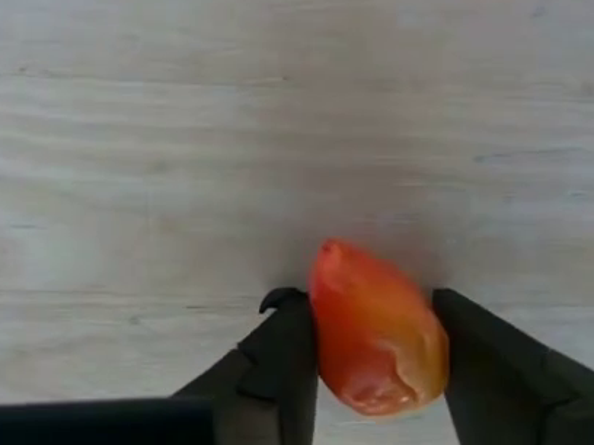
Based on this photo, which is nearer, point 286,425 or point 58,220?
point 286,425

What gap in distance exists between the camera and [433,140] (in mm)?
88

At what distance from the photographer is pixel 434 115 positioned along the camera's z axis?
0.087 meters

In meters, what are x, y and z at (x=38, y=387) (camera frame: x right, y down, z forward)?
(-0.063, 0.040, 0.119)

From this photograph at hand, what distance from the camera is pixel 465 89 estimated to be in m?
0.084

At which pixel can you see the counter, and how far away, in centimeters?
(82, 130), 9.5 centimeters

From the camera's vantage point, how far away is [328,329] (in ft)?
0.293

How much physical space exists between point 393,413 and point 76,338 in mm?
74

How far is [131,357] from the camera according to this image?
0.113 meters

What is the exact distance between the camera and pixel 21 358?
0.382 ft

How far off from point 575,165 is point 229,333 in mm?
81

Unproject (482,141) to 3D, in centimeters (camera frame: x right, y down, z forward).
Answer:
(3.5, -1.5, 8.7)

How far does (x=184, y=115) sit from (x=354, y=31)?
3.5 cm

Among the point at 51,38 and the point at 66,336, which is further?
the point at 66,336

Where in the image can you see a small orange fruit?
(376, 329)

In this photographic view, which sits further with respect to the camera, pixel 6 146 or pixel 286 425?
pixel 6 146

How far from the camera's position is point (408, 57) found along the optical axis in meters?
0.084

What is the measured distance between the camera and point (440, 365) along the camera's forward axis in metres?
0.086

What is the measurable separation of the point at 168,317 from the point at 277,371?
1.89 inches
